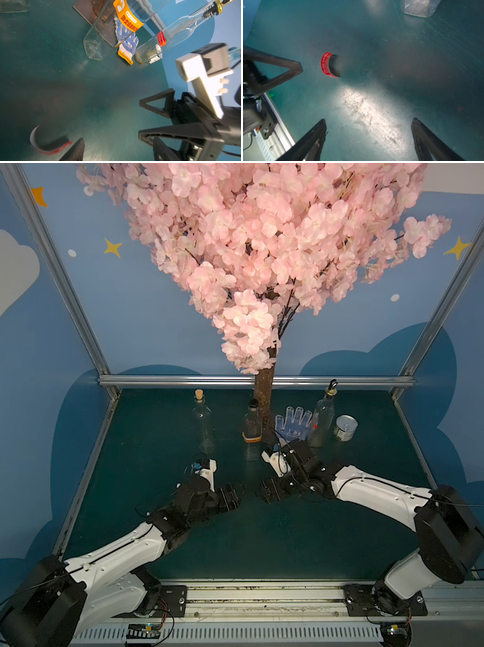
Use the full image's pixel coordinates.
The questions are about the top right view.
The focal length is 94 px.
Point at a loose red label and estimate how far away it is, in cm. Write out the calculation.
Location: (327, 64)
Edges: (325, 53), (330, 76)
Apparent size = sqrt((330 - 325)^2 + (76 - 53)^2) = 24 px
Real size ≈ 5.1 cm
Depth = focal length * real size / apparent size = 94 * 5.1 / 24 = 20.0 cm
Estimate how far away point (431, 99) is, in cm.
14.5
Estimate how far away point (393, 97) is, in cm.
16.5
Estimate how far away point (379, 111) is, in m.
0.17
